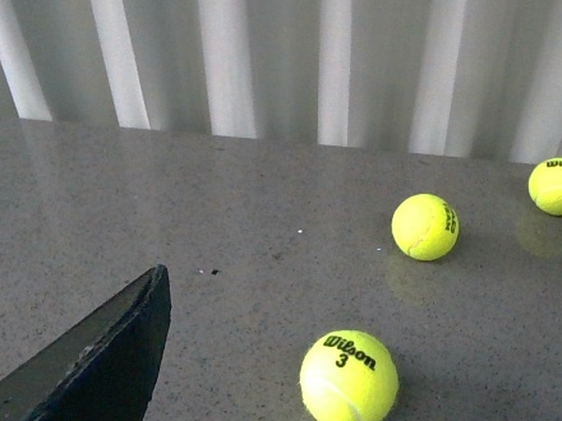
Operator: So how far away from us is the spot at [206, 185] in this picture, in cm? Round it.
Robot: 63
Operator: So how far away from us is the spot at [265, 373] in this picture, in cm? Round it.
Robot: 40
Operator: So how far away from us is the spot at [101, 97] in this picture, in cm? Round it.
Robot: 77
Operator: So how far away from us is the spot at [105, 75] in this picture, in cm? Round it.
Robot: 74
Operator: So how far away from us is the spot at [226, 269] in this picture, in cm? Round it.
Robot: 50
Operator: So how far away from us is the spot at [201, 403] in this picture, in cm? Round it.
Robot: 38
